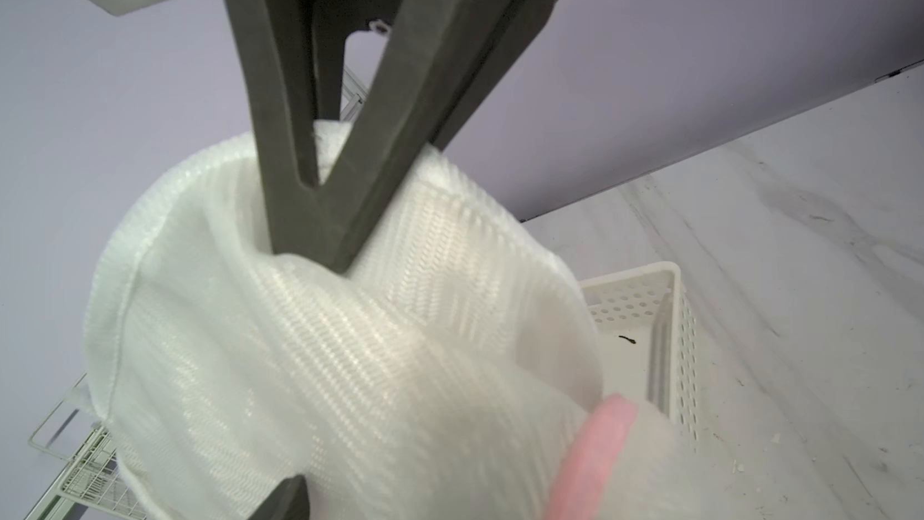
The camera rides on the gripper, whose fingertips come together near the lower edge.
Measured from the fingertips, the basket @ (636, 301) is 41.4 centimeters away.
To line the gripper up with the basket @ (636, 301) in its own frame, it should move 24.2 centimeters right and 11.9 centimeters down.
